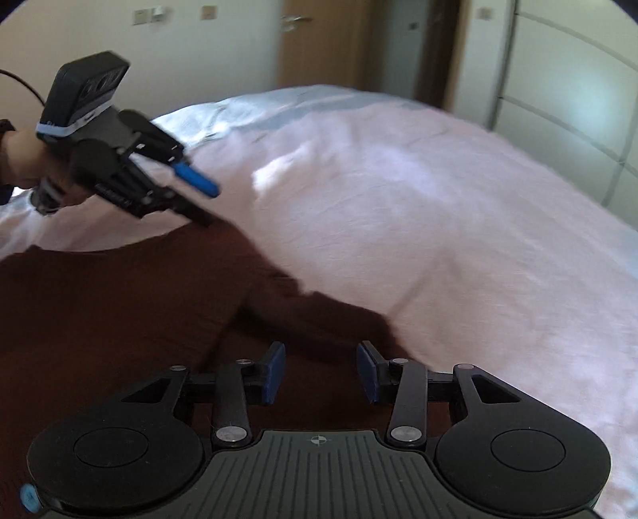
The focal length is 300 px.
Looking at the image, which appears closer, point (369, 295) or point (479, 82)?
point (369, 295)

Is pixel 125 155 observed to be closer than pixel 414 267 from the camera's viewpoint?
Yes

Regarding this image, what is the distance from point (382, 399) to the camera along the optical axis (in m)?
0.088

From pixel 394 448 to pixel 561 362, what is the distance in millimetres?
272

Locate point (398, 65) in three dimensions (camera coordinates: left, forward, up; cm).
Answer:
(-83.4, 256.5, 228.9)

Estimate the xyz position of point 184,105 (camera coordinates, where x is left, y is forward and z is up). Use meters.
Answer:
(0.760, 1.326, 0.947)

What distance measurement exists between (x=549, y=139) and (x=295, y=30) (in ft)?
5.480

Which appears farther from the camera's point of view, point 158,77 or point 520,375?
point 158,77

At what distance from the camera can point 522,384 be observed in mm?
198

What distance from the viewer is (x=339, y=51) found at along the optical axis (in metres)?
1.618

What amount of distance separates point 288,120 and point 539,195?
60.5 cm

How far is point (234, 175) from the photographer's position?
1.346ft

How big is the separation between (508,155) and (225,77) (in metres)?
1.516

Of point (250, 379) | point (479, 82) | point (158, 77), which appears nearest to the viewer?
point (250, 379)

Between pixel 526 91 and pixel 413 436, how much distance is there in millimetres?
2062

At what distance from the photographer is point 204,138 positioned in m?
0.548

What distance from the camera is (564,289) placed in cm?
28.7

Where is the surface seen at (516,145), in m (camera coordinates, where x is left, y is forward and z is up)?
(-1.231, 1.454, 0.829)

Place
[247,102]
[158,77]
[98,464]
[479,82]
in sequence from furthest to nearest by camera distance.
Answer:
[479,82]
[158,77]
[247,102]
[98,464]

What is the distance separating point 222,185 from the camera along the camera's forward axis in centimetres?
38.8

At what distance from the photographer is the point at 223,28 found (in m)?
1.148

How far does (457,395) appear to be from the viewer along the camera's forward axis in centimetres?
7.6

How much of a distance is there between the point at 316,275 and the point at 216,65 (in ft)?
5.463
